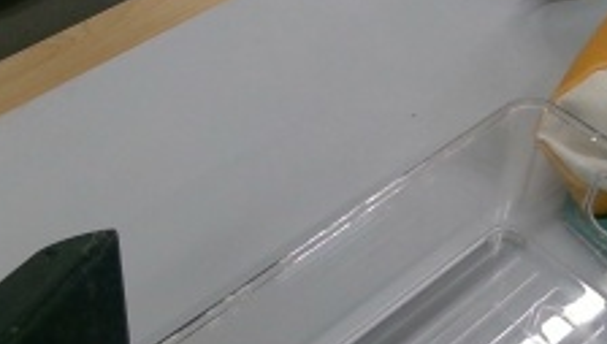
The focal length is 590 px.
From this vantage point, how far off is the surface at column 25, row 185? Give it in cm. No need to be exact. roughly 33 cm
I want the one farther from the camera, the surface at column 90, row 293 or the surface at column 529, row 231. the surface at column 529, row 231
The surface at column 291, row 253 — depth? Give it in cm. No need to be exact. roughly 27 cm
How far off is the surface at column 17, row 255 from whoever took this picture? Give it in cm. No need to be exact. roughly 30 cm
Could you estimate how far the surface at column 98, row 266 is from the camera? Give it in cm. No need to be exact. roughly 9 cm
